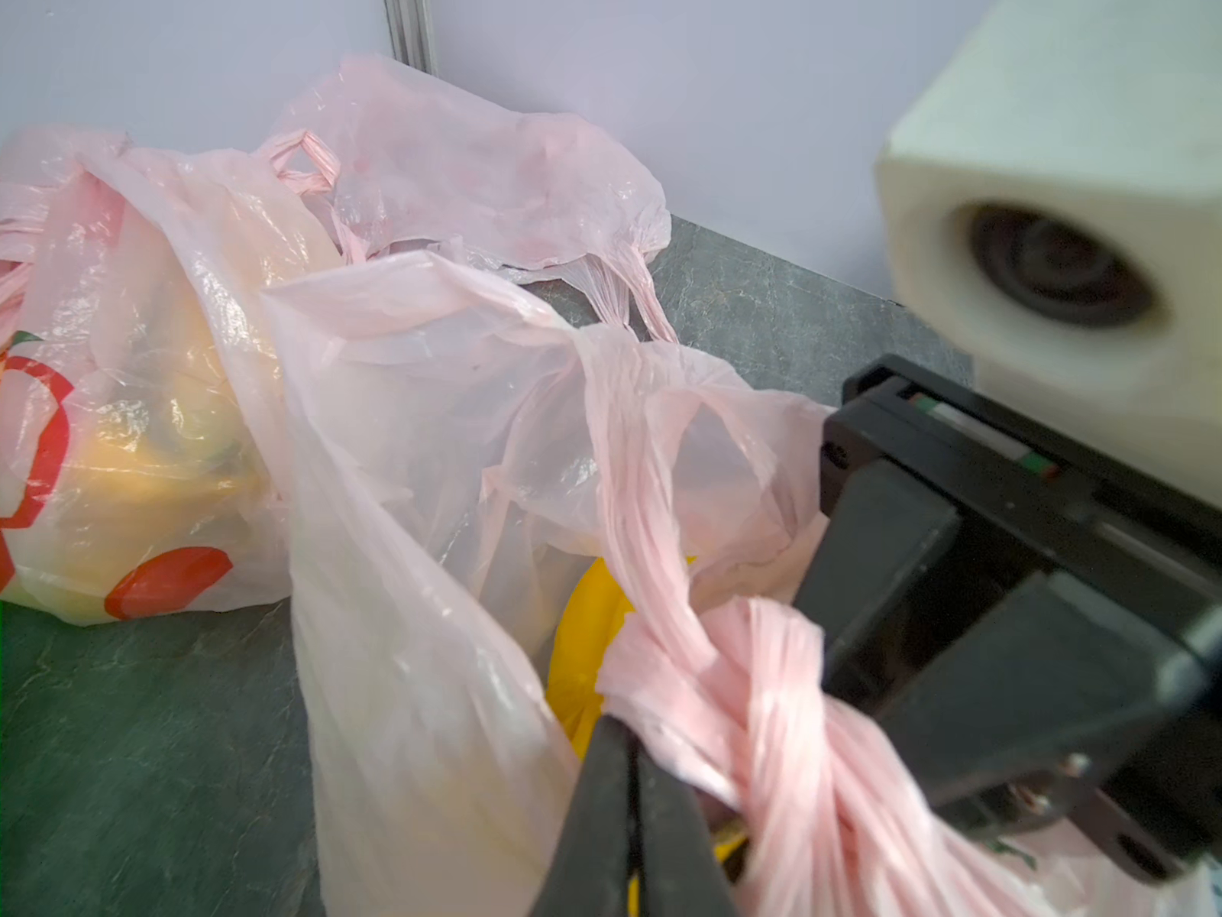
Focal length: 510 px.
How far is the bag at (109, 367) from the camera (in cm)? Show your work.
Actual size ≈ 22.1 cm
Opposite edges: (106, 619), (113, 136)
Size in the image = √((113 − 106)² + (619 − 136)²) = 483 px
Distance = focal length × actual size / size in the image = 510 × 22.1 / 483 = 23.3 cm
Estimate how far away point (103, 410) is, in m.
0.222
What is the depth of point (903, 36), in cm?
44.0
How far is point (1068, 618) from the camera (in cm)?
7.5
